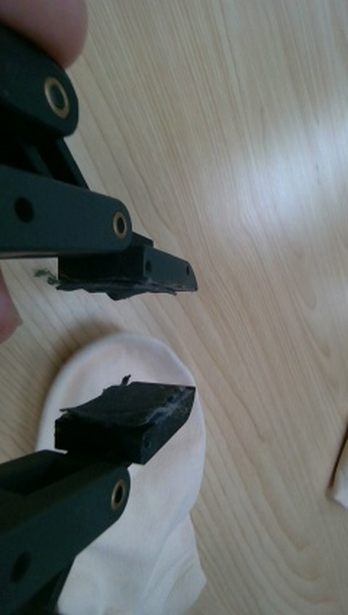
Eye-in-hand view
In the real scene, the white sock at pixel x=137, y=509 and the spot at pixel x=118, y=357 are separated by 0.07 m, point to point.
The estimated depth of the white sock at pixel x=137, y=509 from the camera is 0.15 m.
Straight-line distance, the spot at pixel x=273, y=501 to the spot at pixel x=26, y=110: 0.27 m.
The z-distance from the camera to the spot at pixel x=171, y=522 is 0.15 m.
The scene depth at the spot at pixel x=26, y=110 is 0.05 m.
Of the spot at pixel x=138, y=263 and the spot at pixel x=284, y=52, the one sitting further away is the spot at pixel x=284, y=52.
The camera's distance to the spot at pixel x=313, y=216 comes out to 0.23 m.
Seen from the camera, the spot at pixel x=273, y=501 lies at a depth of 0.23 m.
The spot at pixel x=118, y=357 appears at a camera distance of 0.14 m.
